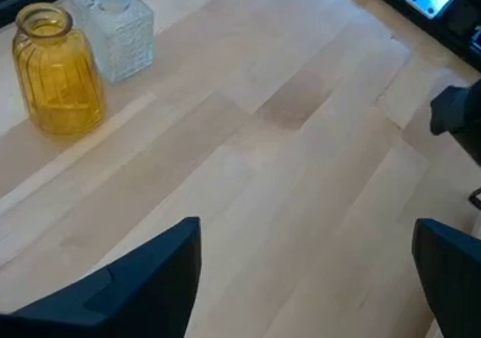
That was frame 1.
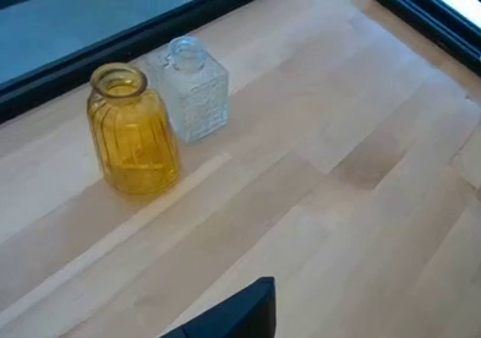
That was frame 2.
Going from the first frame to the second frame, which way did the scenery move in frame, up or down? Down.
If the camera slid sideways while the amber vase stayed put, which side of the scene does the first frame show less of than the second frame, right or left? Left.
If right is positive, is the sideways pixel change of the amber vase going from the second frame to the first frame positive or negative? Negative.
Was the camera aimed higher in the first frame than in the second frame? No.
